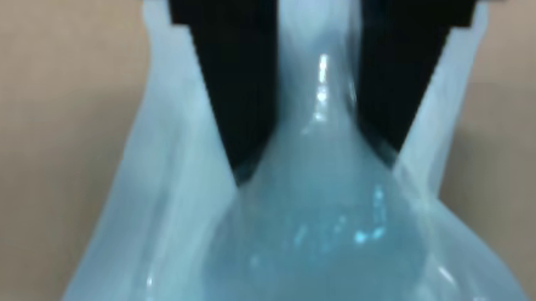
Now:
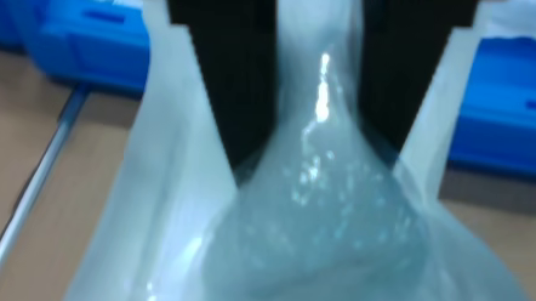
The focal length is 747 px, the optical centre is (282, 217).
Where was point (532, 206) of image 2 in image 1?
out of view
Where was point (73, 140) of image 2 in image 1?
out of view
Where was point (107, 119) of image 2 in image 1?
out of view
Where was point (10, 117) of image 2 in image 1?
out of view
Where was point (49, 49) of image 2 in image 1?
out of view
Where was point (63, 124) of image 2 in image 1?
out of view
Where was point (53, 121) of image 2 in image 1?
out of view
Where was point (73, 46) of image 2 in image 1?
out of view
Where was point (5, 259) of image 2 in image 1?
out of view
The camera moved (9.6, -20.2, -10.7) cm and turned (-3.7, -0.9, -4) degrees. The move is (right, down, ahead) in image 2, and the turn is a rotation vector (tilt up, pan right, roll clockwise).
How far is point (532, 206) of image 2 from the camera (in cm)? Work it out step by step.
In image 1: out of view, so can't triangulate
Estimated depth ≈ 39.6 cm
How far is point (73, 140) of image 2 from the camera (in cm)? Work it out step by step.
In image 1: out of view, so can't triangulate
Estimated depth ≈ 40.1 cm
